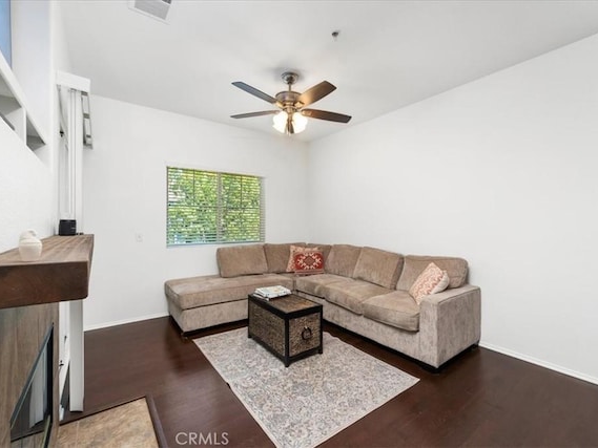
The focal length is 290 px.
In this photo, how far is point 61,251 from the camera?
31.8 inches

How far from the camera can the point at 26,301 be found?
559 mm

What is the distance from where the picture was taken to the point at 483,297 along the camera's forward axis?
288 cm

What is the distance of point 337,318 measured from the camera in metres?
3.37

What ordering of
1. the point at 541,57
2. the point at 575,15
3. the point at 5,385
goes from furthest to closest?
the point at 541,57 → the point at 575,15 → the point at 5,385

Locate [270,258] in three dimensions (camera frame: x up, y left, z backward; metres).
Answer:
(-0.55, 0.43, -4.56)

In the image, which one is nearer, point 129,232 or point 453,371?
point 453,371

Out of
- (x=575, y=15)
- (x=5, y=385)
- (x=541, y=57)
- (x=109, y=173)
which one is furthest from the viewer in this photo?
(x=109, y=173)

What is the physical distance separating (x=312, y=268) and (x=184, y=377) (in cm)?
234

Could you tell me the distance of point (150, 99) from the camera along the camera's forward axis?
3597 millimetres

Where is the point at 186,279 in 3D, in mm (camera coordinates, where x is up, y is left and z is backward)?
(-757, 1512, -3957)

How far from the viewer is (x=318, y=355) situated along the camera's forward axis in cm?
273

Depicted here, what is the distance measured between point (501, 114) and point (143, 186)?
4249 millimetres

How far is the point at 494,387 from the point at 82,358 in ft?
10.00

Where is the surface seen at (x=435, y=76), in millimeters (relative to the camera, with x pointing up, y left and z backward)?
(1541, -1429, -2893)

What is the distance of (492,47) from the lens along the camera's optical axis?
2392 mm

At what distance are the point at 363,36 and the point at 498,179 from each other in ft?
6.29

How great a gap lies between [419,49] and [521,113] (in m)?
1.18

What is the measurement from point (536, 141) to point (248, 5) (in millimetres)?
2714

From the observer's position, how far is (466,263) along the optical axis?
293cm

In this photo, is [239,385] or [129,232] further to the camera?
[129,232]

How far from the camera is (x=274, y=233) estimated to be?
198 inches

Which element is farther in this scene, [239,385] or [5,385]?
[239,385]
